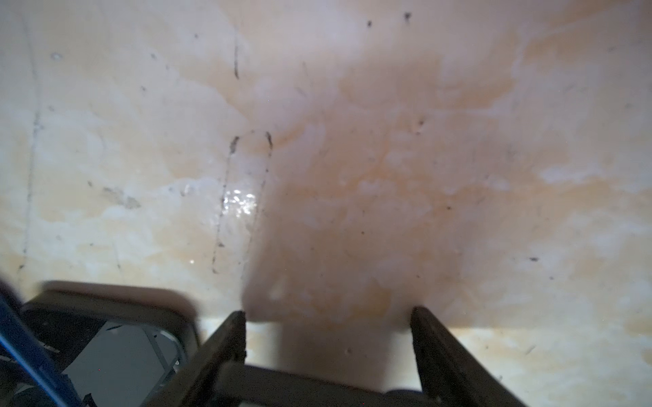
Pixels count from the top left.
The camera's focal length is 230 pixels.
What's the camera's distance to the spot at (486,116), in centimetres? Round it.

about 6 cm

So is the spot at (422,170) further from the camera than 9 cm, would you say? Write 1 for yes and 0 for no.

0

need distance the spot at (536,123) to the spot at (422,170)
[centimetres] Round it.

about 3 cm

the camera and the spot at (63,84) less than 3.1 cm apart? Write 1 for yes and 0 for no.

0

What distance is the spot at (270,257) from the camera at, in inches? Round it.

about 3 in

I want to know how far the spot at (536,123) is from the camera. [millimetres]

about 63 mm

